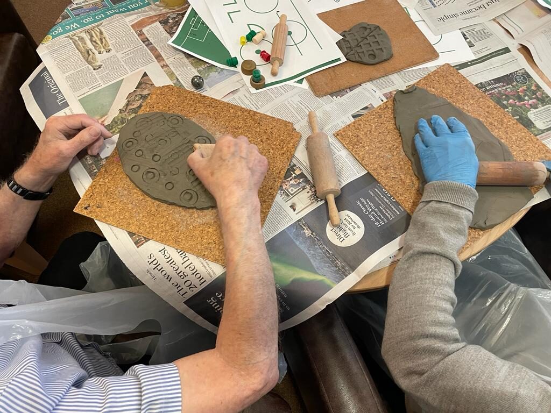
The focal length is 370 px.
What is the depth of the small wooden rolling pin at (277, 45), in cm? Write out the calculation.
Endpoints: (282, 14), (275, 76)
Actual span: about 17.1 cm
Apparent span = sqrt((282 - 275)^2 + (76 - 14)^2) = 62 px
Depth = focal length * actual span / apparent span = 370 * 17.1 / 62 = 102.0 cm
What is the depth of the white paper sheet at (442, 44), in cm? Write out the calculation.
Endpoints: (398, 0), (474, 58)
Actual span: about 27.8 cm
Apparent span = sqrt((474 - 398)^2 + (58 - 0)^2) = 96 px
Depth = focal length * actual span / apparent span = 370 * 27.8 / 96 = 107.1 cm
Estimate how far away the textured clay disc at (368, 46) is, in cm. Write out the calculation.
Endpoints: (336, 43), (391, 44)
Actual span: about 15.5 cm
Apparent span = sqrt((391 - 336)^2 + (44 - 43)^2) = 55 px
Depth = focal length * actual span / apparent span = 370 * 15.5 / 55 = 104.3 cm
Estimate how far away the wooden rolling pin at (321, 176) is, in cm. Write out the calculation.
Endpoints: (310, 111), (336, 227)
Actual span: about 27.1 cm
Apparent span = sqrt((336 - 310)^2 + (227 - 111)^2) = 119 px
Depth = focal length * actual span / apparent span = 370 * 27.1 / 119 = 84.3 cm
